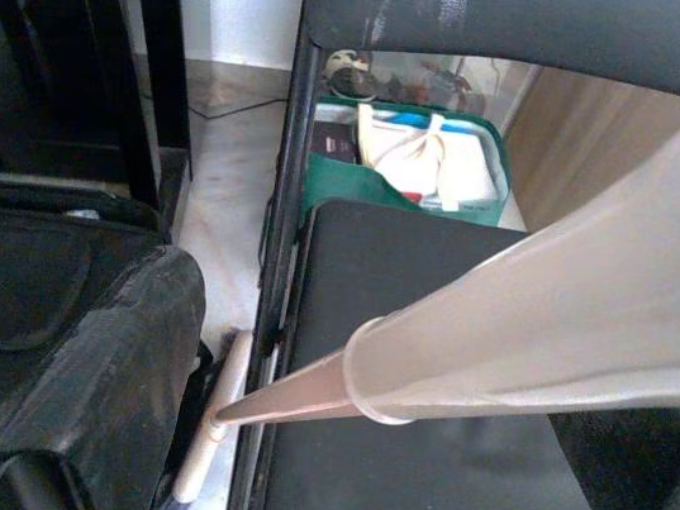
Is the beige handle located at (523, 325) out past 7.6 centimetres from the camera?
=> no
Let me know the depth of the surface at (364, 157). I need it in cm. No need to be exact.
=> It's 83 centimetres away.
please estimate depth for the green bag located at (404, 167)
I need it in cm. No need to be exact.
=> 83 centimetres or so.
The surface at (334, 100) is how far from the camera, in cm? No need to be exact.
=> Somewhere near 89 centimetres.
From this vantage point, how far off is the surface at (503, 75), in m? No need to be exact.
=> Roughly 1.06 metres from the viewpoint.
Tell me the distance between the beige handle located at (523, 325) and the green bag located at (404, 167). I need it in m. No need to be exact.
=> It comes to 0.79 metres.
